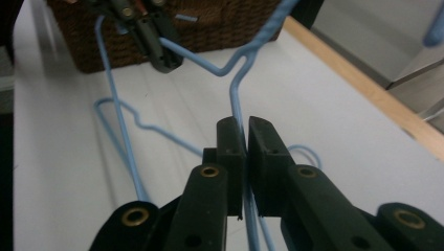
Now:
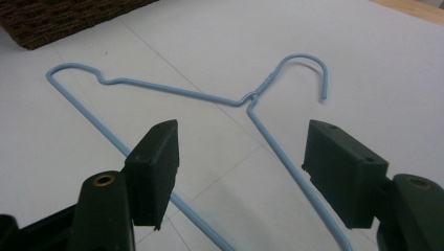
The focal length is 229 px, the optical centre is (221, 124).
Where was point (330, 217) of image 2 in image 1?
out of view
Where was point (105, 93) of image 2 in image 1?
[138, 136]
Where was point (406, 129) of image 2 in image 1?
hidden
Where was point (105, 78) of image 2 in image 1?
[141, 121]
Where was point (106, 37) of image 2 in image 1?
[149, 78]
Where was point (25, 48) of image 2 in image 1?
[82, 71]
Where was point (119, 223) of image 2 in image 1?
on the gripper
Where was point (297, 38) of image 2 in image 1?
[305, 126]
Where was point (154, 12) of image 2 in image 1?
[193, 64]
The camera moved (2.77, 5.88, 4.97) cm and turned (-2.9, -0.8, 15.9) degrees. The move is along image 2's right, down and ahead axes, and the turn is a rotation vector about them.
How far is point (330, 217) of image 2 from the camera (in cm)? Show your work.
In image 1: out of view, so can't triangulate
Depth ~ 15.3 cm
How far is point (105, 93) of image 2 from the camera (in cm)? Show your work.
In image 1: (138, 136)
Lens distortion: small
Corrected for the turn = (138, 136) rotated by (2.9, 0.8, -15.9) degrees = (147, 146)
Shift in y = 146 - 93 = 53 px
Pixels from centre = 146 - 124 = 22 px
Depth = (focal length * move down - pixels from centre * move ahead) / shift = (229 * 5.88 - 22 * 4.97) / 53 = (1346.52 - 109.34) / 53 = 1237.18 / 53 = 23.3 cm
